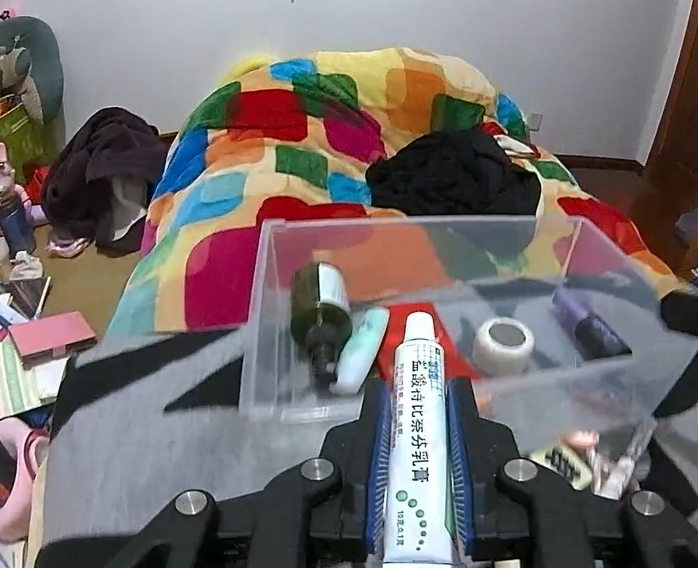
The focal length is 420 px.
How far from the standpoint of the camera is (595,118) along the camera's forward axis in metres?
1.861

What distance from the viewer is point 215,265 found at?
17.86 inches

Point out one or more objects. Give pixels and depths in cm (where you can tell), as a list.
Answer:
- dark green bottle [320,315]: 25.9 cm
- pale green tube [361,350]: 26.0 cm
- purple tube [586,322]: 27.1 cm
- colourful quilt [312,147]: 74.3 cm
- white ointment tube [419,445]: 9.4 cm
- clear plastic box [312,397]

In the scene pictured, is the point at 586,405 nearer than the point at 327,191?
Yes

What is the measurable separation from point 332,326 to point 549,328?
0.571 ft

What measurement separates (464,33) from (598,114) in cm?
95.0

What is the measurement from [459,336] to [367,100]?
2.222ft

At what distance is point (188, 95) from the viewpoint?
4.947 ft

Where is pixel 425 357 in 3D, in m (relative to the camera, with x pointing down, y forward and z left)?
(0.022, 0.120, -0.022)

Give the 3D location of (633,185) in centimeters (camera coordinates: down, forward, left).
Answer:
(-58.3, 192.9, -160.5)

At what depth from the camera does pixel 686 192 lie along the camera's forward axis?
166.3cm

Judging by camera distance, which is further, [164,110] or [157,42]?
[164,110]

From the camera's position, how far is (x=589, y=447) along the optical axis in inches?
7.34

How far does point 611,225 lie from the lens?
640 mm

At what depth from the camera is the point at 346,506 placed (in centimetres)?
6.9

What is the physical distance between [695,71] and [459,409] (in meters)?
2.472

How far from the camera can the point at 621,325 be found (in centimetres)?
25.8
